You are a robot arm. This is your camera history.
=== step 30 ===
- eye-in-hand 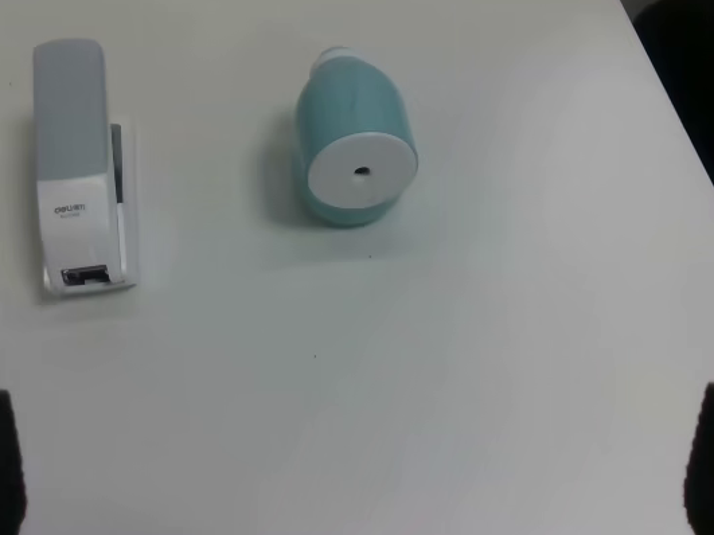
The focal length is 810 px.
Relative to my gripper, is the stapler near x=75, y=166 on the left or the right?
In the photo, the stapler near x=75, y=166 is found to the left of the gripper.
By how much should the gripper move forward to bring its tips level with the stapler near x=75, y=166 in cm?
Projected onto the approach axis, the distance from the fingertips to the stapler near x=75, y=166 comes to 29.9 cm.
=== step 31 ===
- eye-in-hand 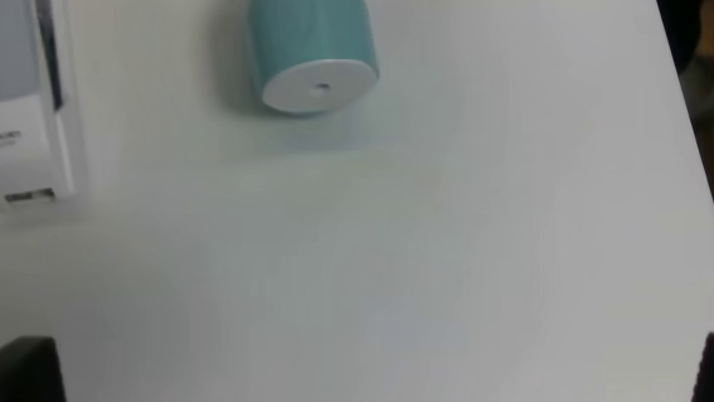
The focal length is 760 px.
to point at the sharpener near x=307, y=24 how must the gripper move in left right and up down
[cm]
You point straight at the sharpener near x=307, y=24 after moving 2.8 cm left and 1.7 cm up.
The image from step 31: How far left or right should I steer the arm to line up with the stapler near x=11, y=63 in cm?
The lateral move that lines the hand up with the stapler near x=11, y=63 is 16.5 cm left.
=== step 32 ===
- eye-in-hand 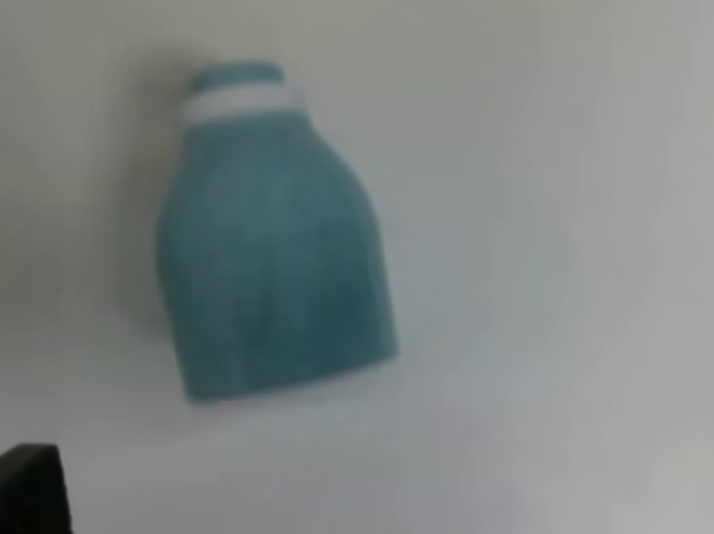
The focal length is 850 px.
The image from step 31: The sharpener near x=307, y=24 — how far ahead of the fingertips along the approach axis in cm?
Measured along the approach axis, the fingertips are short of the sharpener near x=307, y=24 by 25.6 cm.
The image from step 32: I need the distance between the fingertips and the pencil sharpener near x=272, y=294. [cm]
Straight-line range from the fingertips to the pencil sharpener near x=272, y=294: 10.4 cm.
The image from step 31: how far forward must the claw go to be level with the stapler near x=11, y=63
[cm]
The along-axis distance from the fingertips to the stapler near x=11, y=63 works out to 25.5 cm.
